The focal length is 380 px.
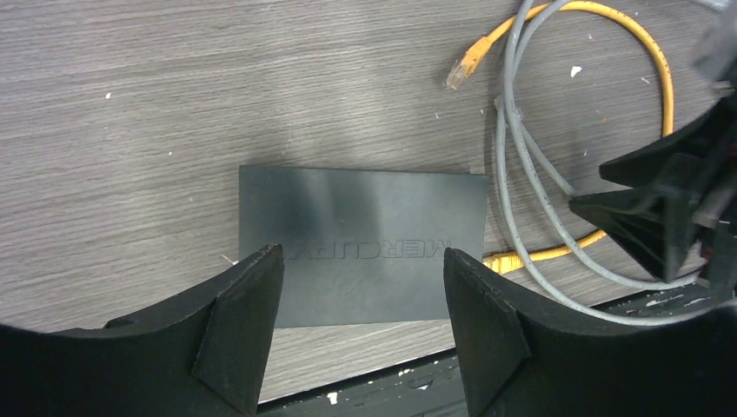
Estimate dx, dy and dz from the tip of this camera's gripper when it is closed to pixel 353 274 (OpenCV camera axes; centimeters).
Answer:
(-0.7, 2.2, 8.8)

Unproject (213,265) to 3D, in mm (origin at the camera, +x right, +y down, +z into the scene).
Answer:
(-100, 35, 241)

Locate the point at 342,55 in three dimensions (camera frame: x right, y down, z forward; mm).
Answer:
(-16, -100, 241)

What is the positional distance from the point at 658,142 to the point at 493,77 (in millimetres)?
111

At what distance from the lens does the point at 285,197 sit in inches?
8.75

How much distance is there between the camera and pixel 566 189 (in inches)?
11.05

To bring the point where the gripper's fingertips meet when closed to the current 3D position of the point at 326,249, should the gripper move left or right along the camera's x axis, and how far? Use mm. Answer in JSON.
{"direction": "left", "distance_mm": 23}

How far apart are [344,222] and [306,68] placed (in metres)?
0.101

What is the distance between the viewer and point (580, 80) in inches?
11.09

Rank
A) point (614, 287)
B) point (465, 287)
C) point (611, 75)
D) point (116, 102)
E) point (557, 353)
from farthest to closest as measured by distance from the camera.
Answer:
point (614, 287) > point (611, 75) > point (116, 102) > point (465, 287) > point (557, 353)

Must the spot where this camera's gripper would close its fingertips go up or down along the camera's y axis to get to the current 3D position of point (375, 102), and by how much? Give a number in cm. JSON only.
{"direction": "up", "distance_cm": 9.0}

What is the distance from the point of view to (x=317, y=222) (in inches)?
9.01

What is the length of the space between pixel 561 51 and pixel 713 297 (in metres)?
0.269

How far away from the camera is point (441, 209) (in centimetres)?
24.5

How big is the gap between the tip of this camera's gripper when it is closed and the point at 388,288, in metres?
0.101

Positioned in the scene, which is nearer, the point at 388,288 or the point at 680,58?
the point at 388,288

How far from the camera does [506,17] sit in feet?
0.860

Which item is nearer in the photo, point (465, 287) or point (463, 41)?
point (465, 287)

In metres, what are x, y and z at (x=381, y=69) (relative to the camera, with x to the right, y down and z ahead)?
(0.009, -0.093, 0.248)

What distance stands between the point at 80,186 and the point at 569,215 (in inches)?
13.28

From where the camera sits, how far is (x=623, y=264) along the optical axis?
1.026 feet

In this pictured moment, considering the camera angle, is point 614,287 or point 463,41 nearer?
point 463,41

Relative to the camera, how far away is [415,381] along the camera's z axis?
0.285 m

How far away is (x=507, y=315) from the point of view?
81mm

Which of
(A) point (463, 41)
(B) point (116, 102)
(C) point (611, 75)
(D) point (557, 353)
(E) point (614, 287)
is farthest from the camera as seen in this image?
(E) point (614, 287)

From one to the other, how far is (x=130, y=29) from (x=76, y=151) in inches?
3.04

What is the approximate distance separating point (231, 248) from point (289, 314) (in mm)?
57
